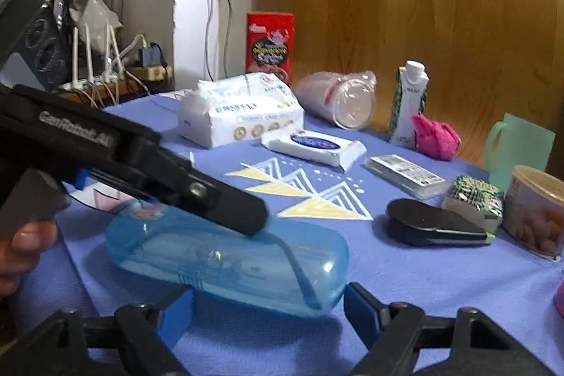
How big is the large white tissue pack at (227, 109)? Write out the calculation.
Real span ≈ 15.6 cm
Opposite edges: (177, 121), (294, 95)
Span in the image = √((294 − 177)² + (121 − 95)²) = 120 px
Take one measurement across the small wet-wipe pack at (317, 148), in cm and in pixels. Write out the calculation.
Real span ≈ 11.3 cm
Opposite edges: (261, 137), (358, 157)
Span in the image = √((358 − 261)² + (157 − 137)²) = 99 px
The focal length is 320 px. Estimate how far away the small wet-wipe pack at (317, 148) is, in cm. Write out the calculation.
Distance from the camera = focal length × real span / span in the image = 320 × 11.3 / 99 = 36.5 cm
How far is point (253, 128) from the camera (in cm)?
37.5
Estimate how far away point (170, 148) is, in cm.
35.9
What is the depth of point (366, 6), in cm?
48.6
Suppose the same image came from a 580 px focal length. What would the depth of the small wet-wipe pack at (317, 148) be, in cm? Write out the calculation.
Distance from the camera = focal length × real span / span in the image = 580 × 11.3 / 99 = 66.2 cm
